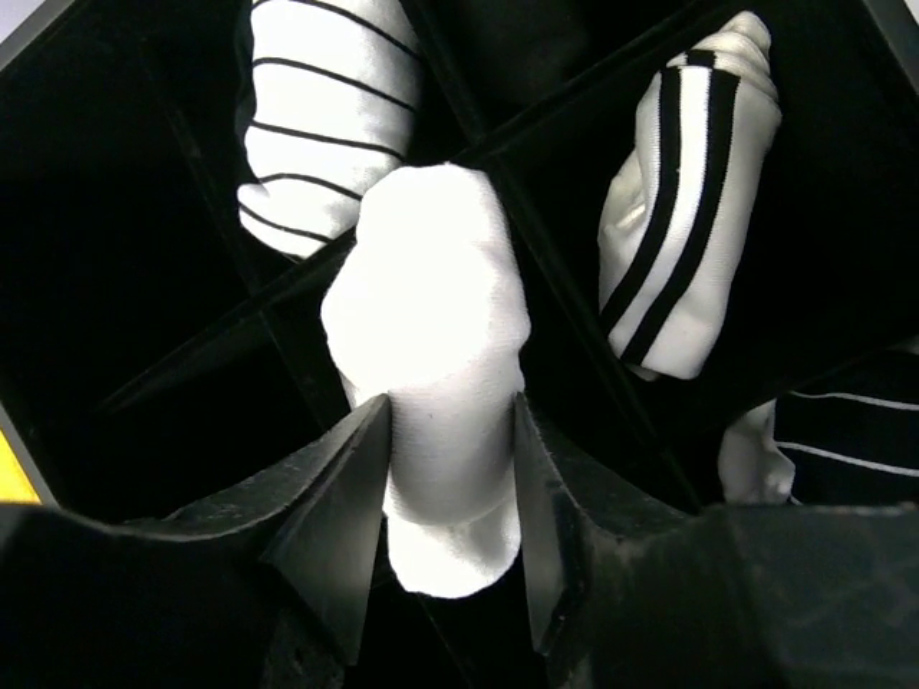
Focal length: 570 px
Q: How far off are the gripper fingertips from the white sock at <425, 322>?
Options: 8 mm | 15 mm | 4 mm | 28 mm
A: 28 mm
